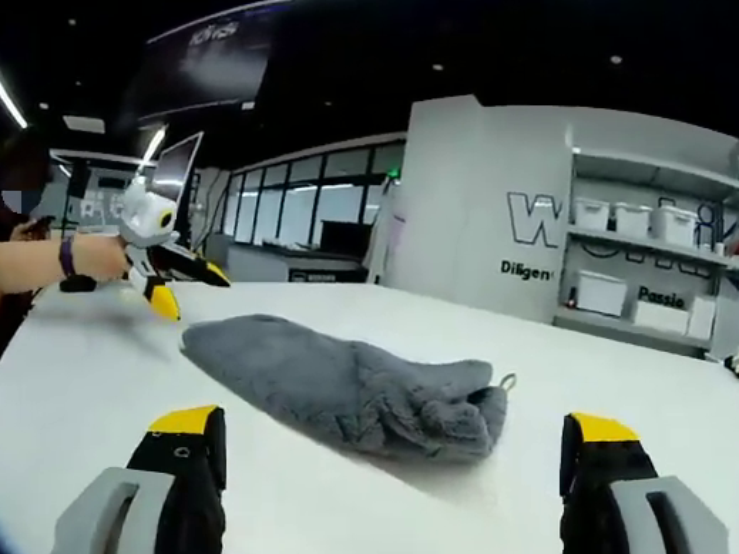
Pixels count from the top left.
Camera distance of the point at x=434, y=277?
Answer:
Around 2.77 meters.
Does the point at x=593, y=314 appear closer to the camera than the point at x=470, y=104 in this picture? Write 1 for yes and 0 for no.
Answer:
1
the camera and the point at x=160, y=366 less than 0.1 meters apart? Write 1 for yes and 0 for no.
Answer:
0
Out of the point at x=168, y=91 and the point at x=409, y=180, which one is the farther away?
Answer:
It would be the point at x=409, y=180.
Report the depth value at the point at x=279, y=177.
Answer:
5.45 meters or so.
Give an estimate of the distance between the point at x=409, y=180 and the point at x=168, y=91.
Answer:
Around 2.57 meters, point to point.
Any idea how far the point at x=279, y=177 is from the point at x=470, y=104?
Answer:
Close to 4.01 meters.
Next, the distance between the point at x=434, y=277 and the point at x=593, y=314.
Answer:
About 1.48 meters apart.
